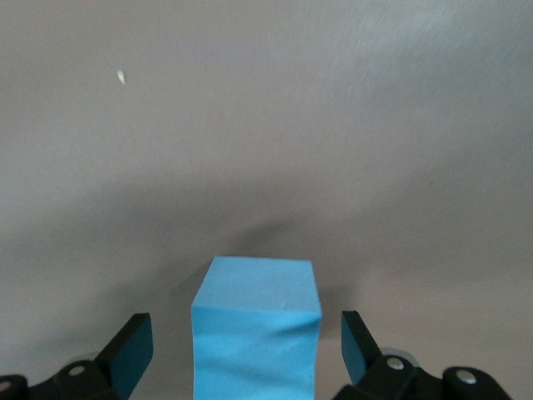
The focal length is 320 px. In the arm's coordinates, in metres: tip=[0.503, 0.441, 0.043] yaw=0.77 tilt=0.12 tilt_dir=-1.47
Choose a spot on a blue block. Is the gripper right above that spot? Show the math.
Blue block: at (254, 329)
Going straight down, the gripper lands at: (247, 318)
Error right in the image ≈ 0.006 m
Error up in the image ≈ 0.011 m (measured in the arm's xy plane; from this camera angle, the point appears below the landing spot)
Image right, in the arm's axes = (cos(yaw), sin(yaw)) = (cos(0.77), sin(0.77)) = (0.718, 0.696)
Image up, in the arm's axes = (-sin(yaw), cos(yaw)) = (-0.696, 0.718)
Move = error right * image right + error up * image up = 0.006 * (0.718, 0.696) + 0.011 * (-0.696, 0.718) = (-0.003, 0.012) m
New position = tip + move = (0.503, 0.441) + (-0.003, 0.012) = (0.500, 0.453) m
Distance to move = sqrt((-0.003)^2 + 0.012^2) = 0.012 m
Lined up (within 0.02 m)? 0.012 < 0.02, so yes
